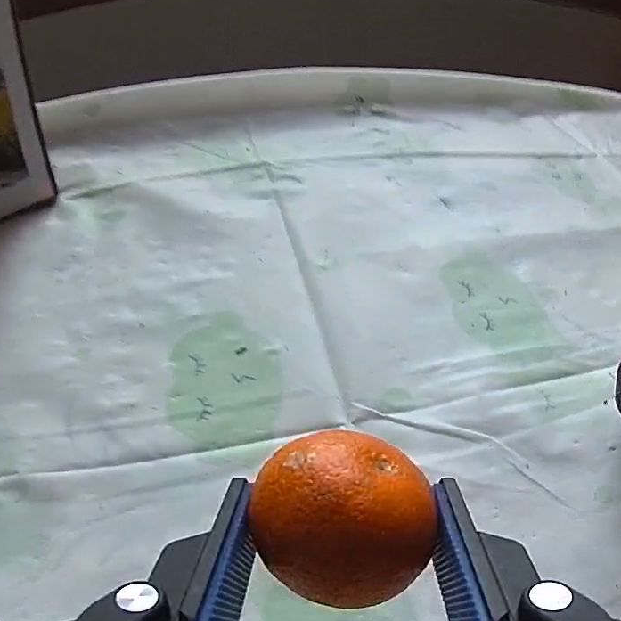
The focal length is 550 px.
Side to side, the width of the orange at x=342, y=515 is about 3.8 cm.
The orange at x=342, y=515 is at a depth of 10.0 cm.
